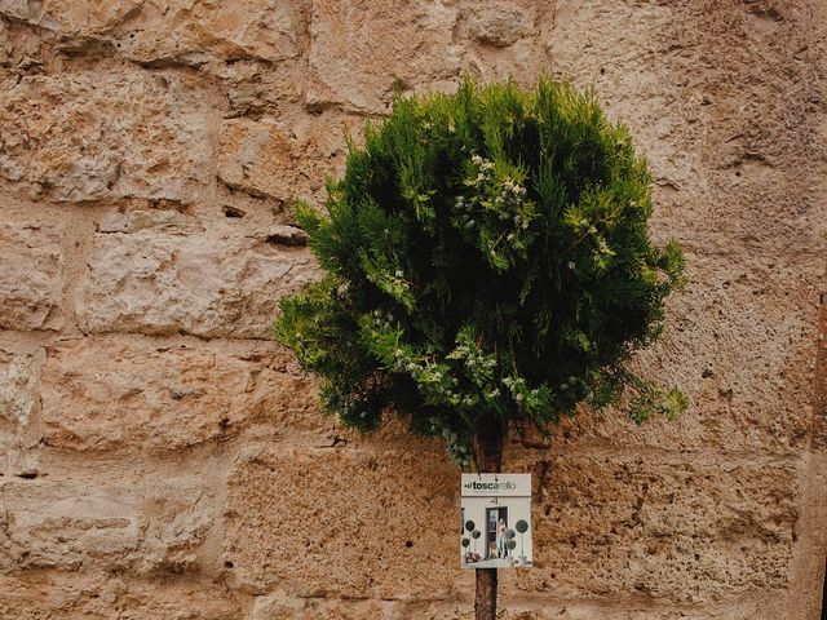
Query: Does the green foliage fit in 20cm of space side to side? (yes/no)
Result: no
